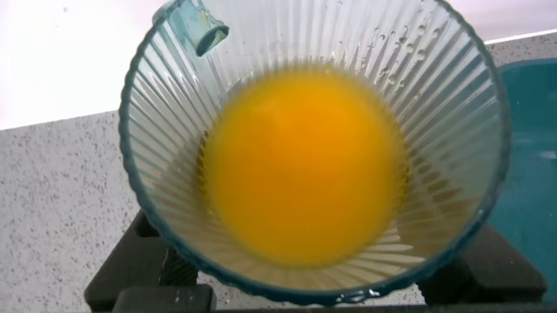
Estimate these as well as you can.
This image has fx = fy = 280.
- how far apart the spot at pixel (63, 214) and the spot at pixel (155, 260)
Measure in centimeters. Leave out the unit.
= 29.7
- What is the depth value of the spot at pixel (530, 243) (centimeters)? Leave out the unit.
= 24.2
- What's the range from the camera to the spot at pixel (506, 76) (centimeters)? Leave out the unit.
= 22.0
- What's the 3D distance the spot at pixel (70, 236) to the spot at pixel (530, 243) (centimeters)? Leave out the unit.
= 43.4
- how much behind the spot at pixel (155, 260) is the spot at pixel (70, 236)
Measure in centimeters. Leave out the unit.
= 21.4
